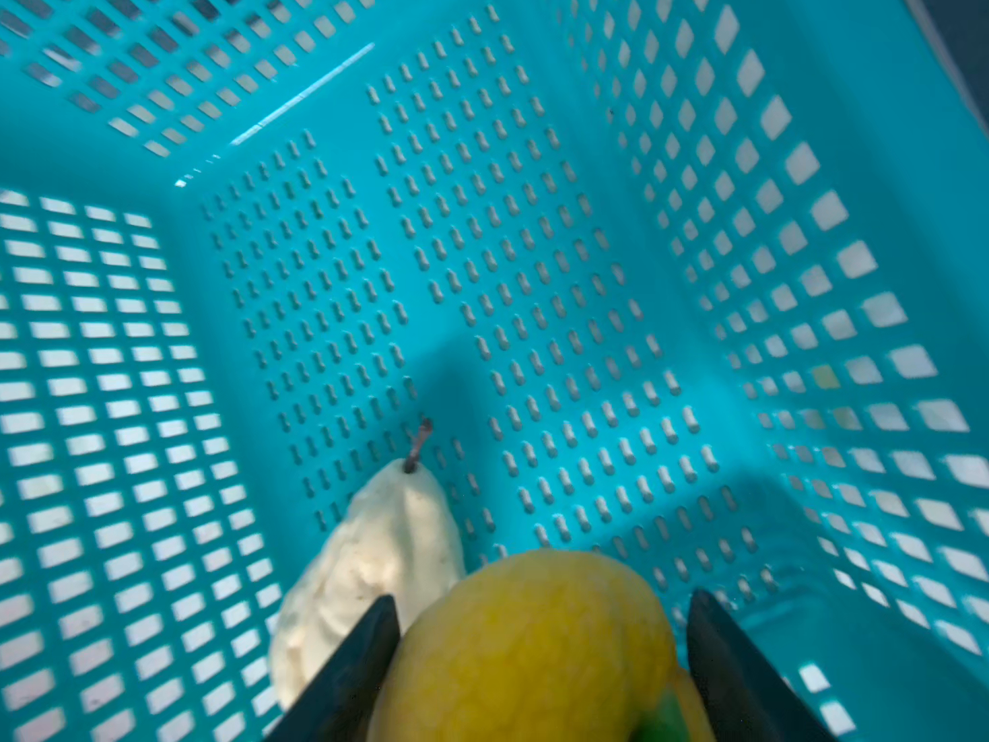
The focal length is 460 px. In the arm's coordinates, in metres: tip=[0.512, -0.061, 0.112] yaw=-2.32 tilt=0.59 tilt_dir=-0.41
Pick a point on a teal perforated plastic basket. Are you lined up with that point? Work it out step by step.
Teal perforated plastic basket: pixel (55, 354)
Spot straight below the gripper: (530, 614)
Offset right in the image ≈ -0.183 m
Offset up in the image ≈ 0.057 m
Image right, in the arm's axes = (cos(yaw), sin(yaw)) = (cos(-2.32), sin(-2.32)) = (-0.681, -0.732)
Image up, in the arm's axes = (-sin(yaw), cos(yaw)) = (0.732, -0.681)
Move = offset right × image right + offset up × image up = -0.183 × (-0.681, -0.732) + 0.057 × (0.732, -0.681) = (0.166, 0.095) m
Target = tip + move = (0.512, -0.061) + (0.166, 0.095) = (0.678, 0.034) m
Distance to move = √(0.166² + 0.095²) = 0.191 m
Lined up (within 0.02 m)? 0.191 ≥ 0.02, so no
